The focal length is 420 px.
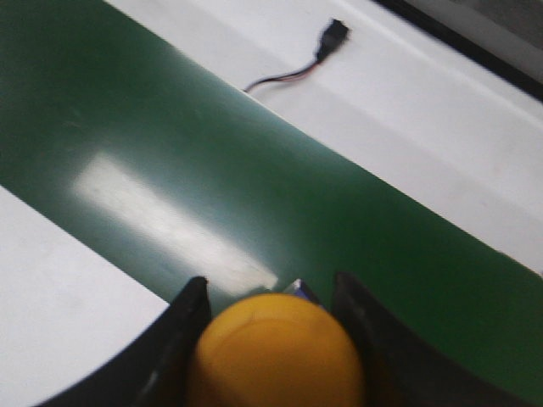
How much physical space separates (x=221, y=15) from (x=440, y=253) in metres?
0.279

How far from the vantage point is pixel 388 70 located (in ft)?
1.262

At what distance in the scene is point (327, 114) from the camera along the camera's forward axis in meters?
0.371

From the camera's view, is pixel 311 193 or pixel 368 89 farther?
pixel 368 89

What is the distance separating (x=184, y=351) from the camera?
83 millimetres

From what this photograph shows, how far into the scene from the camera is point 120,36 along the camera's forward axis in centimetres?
30.7

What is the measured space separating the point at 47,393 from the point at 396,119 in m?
0.357

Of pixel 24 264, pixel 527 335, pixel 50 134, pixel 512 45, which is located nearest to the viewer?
pixel 527 335

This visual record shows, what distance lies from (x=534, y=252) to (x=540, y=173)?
7.0 cm

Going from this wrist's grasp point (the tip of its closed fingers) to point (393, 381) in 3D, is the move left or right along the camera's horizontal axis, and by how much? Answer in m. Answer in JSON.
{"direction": "right", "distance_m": 0.017}

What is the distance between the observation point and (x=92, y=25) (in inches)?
12.15

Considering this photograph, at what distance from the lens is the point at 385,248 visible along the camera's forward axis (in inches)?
10.96

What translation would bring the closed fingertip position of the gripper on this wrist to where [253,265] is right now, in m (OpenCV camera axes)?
(-0.013, 0.015, 0.157)

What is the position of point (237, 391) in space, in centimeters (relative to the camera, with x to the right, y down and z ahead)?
(-0.6, 4.0, 8.5)

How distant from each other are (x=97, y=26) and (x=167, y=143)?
10.5 cm

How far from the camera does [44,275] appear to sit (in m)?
0.334

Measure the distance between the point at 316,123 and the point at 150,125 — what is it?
146 mm

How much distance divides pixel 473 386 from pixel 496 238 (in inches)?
12.90

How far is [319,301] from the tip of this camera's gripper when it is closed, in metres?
0.149

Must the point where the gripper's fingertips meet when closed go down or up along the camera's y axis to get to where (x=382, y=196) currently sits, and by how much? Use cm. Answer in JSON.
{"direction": "up", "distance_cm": 3.0}

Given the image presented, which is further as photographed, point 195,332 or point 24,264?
point 24,264

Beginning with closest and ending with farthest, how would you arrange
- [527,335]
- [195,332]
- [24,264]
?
1. [195,332]
2. [527,335]
3. [24,264]

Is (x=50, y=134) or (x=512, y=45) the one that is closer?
(x=50, y=134)

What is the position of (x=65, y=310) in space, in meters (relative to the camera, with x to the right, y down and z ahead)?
(-0.159, 0.091, 0.329)

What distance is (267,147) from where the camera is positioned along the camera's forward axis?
292 mm

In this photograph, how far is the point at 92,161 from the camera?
11.26 inches

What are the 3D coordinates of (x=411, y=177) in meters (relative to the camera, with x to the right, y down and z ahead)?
(0.122, -0.014, 0.360)
